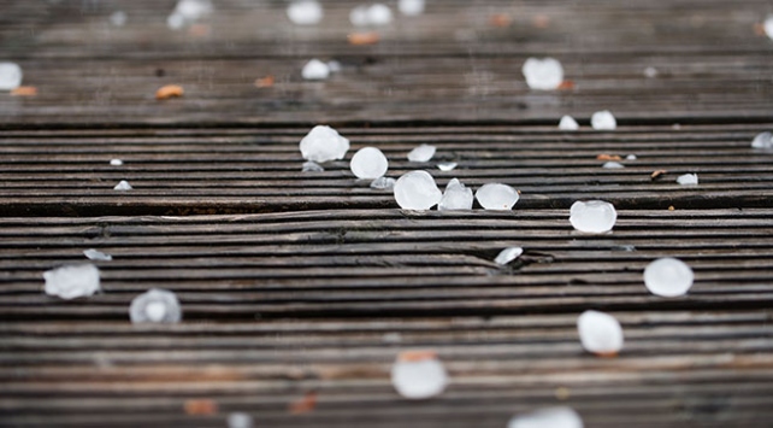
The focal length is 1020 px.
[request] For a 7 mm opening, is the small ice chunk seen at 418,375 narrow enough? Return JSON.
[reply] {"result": false}
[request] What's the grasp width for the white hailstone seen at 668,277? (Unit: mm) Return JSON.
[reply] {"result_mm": 17}
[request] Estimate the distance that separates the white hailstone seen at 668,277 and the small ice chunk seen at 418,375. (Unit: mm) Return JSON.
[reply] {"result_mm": 97}
